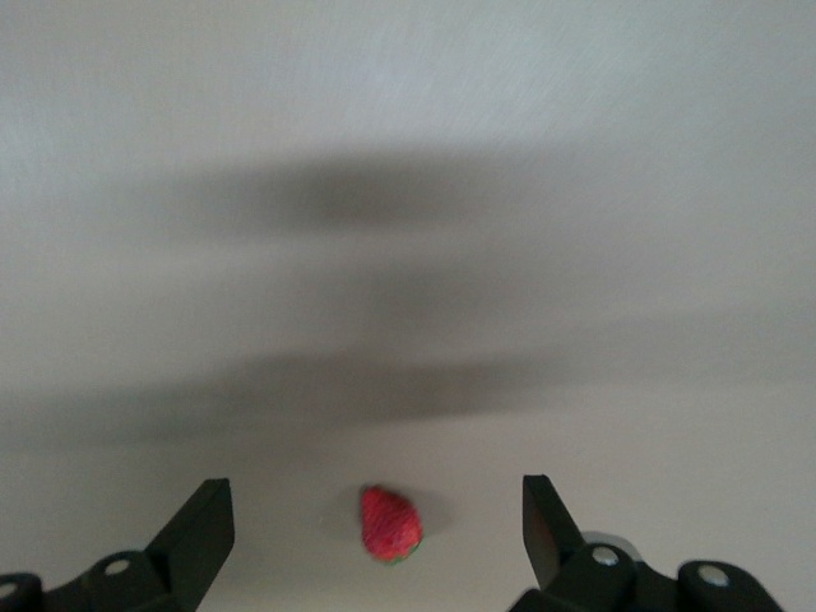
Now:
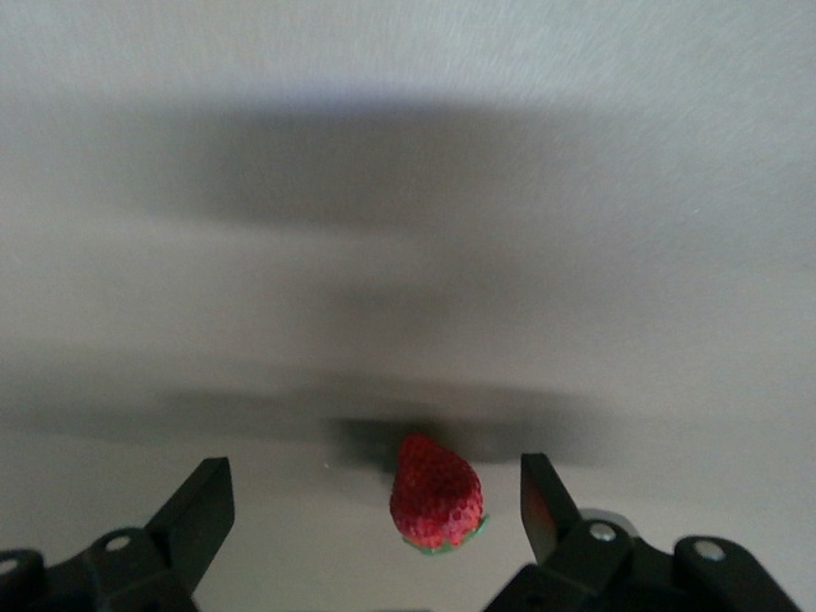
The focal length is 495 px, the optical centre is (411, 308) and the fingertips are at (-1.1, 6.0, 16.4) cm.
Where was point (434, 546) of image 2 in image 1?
[390, 559]
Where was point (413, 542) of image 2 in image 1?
[376, 557]
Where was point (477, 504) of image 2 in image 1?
[417, 527]
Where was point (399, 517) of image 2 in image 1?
[364, 540]
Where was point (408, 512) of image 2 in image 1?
[370, 537]
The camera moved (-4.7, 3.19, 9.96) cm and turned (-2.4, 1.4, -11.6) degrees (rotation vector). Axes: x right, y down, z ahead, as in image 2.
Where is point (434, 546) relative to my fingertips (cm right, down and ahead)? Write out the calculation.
Match in image 1: (390, 559)
Lens distortion: small
Corrected for the turn = (390, 559) rotated by (2.4, -1.4, 11.6) degrees = (331, 524)
Parallax in x = 331 - 434 = -103 px
Pixels from centre = 331 - 411 = -80 px
Depth = (focal length * move right - pixels from centre * move ahead) / parallax = (495 * (-4.7) - (-80) * 9.96) / (-103) = (-2326.5 - (-796.8)) / (-103) = -1529.7 / (-103) = 14.9 cm
Right of the camera = (x - centre x) * depth / focal length = (434 - 411) * 14.9 / 495 = 0.7 cm
Down from the camera = (y - centre y) * depth / focal length = (546 - 308) * 14.9 / 495 = 7.2 cm
Offset = (right, down, depth) - fingertips = (0.7, 7.2, 14.9) - (-1.1, 6.0, 16.4) = (1.8, 1.2, -1.5) cm
Between the fingers? maybe
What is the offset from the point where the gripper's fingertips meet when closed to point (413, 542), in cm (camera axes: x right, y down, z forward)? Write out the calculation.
Match in image 1: (376, 557)
Lens distortion: small
Corrected for the turn = (376, 557) rotated by (2.4, -1.4, 11.6) degrees = (318, 519)
Parallax in x = 318 - 413 = -95 px
Pixels from centre = 318 - 411 = -93 px
Depth = (focal length * move right - pixels from centre * move ahead) / parallax = (495 * (-4.7) - (-93) * 9.96) / (-95) = (-2326.5 - (-926.28)) / (-95) = -1400.22 / (-95) = 14.7 cm
Right of the camera = (x - centre x) * depth / focal length = (413 - 411) * 14.7 / 495 = 0.1 cm
Down from the camera = (y - centre y) * depth / focal length = (542 - 308) * 14.7 / 495 = 6.9 cm
Offset = (right, down, depth) - fingertips = (0.1, 6.9, 14.7) - (-1.1, 6.0, 16.4) = (1.2, 0.9, -1.7) cm
Between the fingers? yes
